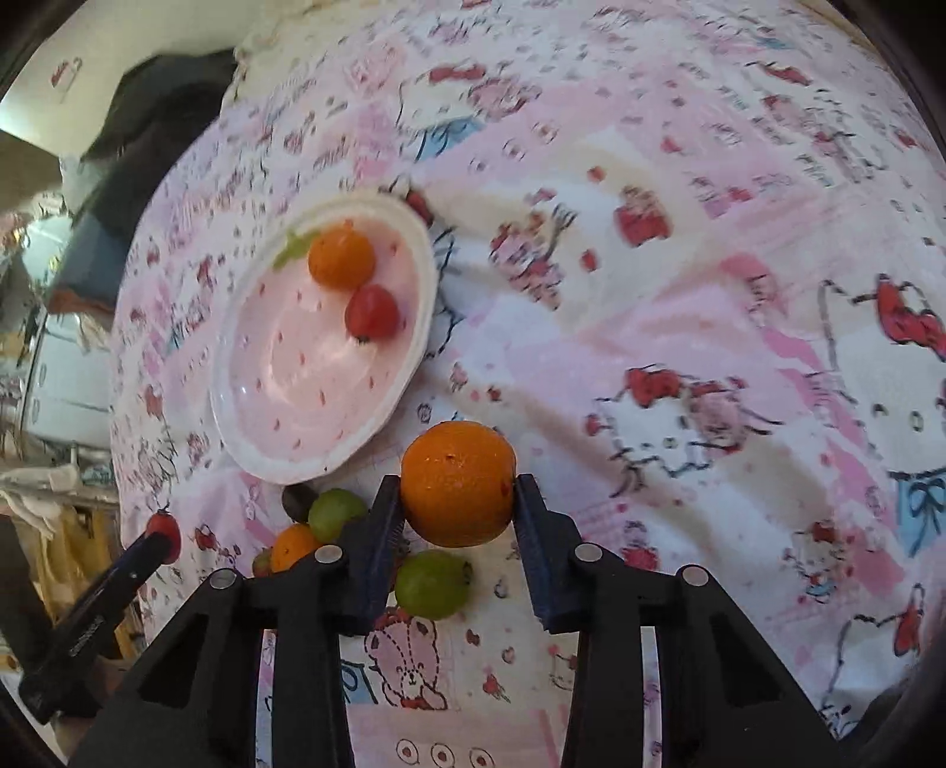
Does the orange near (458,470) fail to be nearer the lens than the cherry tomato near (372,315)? no
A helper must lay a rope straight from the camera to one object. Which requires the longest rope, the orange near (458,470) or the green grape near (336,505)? the green grape
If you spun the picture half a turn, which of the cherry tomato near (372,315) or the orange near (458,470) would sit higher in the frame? the orange
